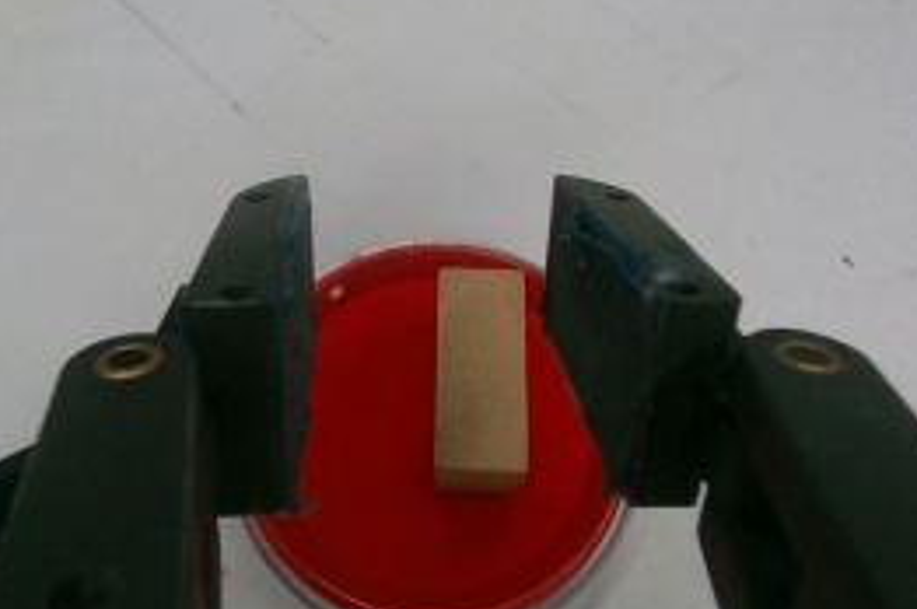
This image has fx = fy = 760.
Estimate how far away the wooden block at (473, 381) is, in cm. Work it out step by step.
True size ≈ 1.4 cm
Endpoints: (439, 381), (523, 381)
Size in pixels = 523 − 439 = 84 px
Distance = focal length × true size / size in pixels = 760 × 1.4 / 84 = 12.7 cm
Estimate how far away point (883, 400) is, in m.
0.070
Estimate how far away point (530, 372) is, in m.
0.149
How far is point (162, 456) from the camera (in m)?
0.065
